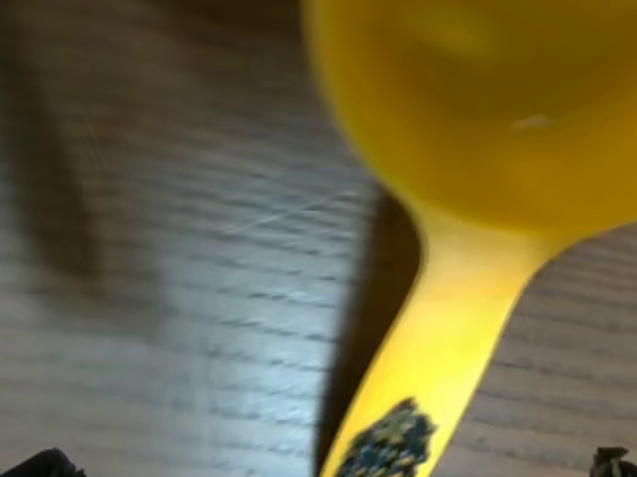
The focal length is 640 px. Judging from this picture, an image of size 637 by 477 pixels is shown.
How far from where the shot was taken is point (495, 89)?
0.103 metres

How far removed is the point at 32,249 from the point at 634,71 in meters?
0.103

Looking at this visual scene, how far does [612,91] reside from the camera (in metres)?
0.097

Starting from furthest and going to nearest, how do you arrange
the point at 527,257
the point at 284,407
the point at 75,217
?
the point at 284,407 → the point at 75,217 → the point at 527,257

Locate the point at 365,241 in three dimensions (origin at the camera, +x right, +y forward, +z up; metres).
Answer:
(0.009, 0.119, -0.001)

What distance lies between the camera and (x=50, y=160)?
108mm

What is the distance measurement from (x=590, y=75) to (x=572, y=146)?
13 millimetres

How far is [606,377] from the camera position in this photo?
13.7cm

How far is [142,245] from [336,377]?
1.84 inches

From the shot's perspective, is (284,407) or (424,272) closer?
(424,272)

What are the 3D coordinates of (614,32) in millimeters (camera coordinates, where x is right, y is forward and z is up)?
(46, 99, 32)

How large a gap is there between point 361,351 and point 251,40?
6.3cm

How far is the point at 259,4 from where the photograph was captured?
101 mm

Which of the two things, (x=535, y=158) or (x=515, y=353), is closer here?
(x=535, y=158)

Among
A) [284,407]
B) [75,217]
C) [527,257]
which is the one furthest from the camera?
[284,407]

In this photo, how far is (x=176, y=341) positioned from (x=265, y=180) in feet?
0.122

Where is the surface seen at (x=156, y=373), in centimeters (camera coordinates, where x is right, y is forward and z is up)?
(-3.2, 12.7, -2.7)

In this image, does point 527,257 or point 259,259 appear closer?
point 527,257

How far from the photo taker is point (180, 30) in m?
0.102

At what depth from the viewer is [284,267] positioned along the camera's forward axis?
120 mm

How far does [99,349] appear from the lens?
4.86 inches

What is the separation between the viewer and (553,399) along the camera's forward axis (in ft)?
0.452

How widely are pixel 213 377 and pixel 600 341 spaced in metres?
0.081
